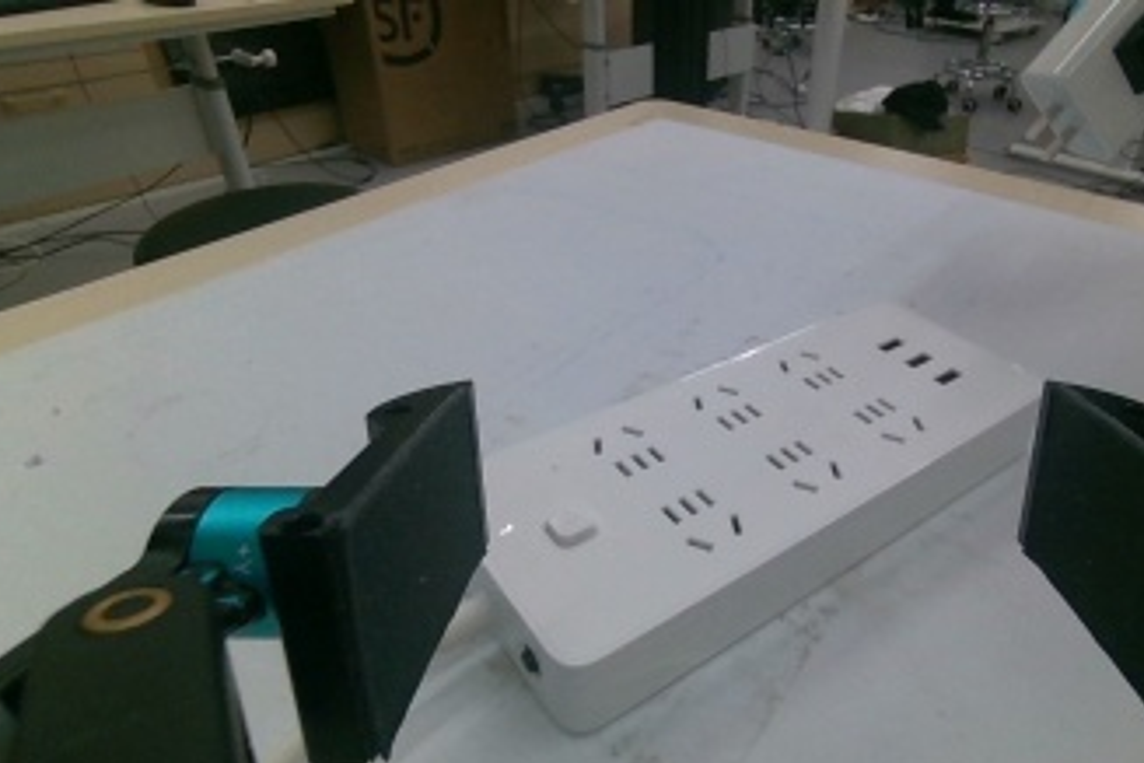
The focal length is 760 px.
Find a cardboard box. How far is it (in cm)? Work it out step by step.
Location: (421, 50)
Edges: (336, 84), (507, 74)
Size in pixels = √((507 - 336)² + (84 - 74)²) = 171 px
Actual size ≈ 54.9 cm
Distance from the camera = focal length × actual size / size in pixels = 760 × 54.9 / 171 = 244.0 cm
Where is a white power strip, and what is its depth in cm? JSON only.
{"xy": [687, 509], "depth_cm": 22.8}
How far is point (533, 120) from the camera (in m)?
2.817
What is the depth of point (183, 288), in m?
0.390
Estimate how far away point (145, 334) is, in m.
0.352
